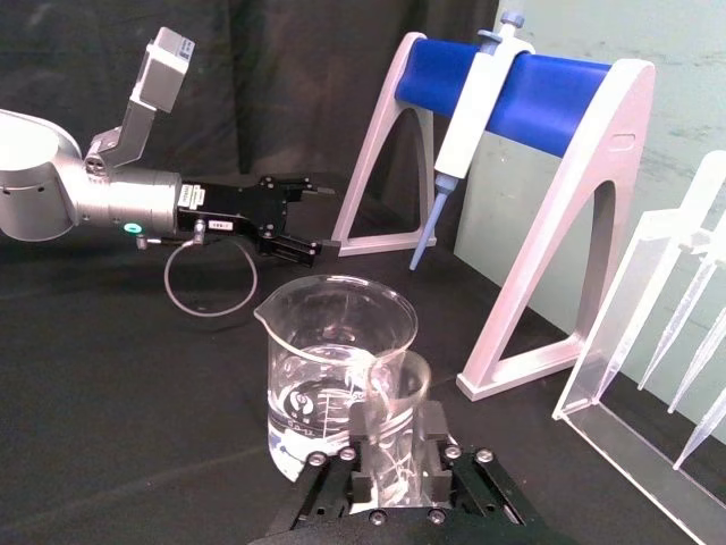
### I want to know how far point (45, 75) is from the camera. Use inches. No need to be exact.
Looks like 25in.

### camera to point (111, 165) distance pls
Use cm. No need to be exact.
36cm.

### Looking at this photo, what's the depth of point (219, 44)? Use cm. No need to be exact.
The camera is 71cm from point (219, 44).

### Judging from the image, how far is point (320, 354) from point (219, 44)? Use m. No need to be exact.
It comes to 0.60m.

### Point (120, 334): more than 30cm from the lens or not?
Yep

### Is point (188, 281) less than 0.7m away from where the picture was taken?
Yep

